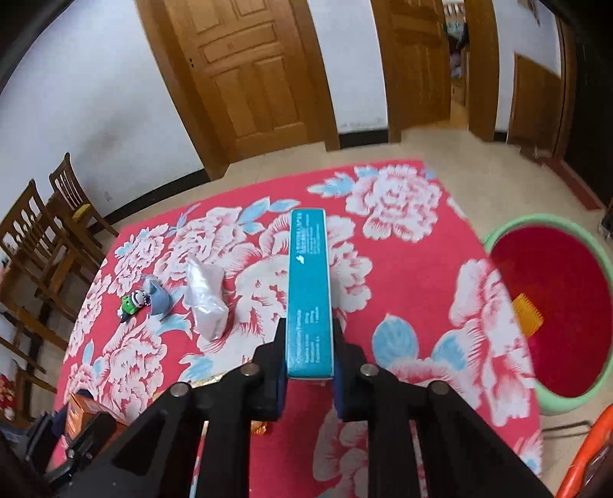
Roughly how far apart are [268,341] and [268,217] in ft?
0.468

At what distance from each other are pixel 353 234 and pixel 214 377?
0.170 m

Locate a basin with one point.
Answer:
(552, 306)

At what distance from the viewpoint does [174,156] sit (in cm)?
138.8

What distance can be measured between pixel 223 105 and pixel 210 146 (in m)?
0.322

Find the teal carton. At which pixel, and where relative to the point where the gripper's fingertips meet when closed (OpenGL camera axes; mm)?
(309,290), offset (0, 26, 29)

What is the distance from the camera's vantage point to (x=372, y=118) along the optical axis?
4.179 feet

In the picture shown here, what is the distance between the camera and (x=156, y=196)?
1.628 meters

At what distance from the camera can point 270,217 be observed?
255 millimetres

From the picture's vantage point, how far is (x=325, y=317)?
0.308ft

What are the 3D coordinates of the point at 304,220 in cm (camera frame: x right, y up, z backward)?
(-0.2, 2.4, -12.1)

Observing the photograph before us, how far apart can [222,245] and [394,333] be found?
0.631ft

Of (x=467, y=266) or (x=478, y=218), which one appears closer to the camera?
(x=467, y=266)

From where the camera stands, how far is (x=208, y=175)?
5.100 ft

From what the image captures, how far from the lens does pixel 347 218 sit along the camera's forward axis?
22.8 cm

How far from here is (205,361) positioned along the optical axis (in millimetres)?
163

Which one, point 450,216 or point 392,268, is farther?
point 450,216

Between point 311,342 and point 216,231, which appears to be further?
point 216,231

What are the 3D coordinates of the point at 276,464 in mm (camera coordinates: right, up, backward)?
(-20, -124, -108)
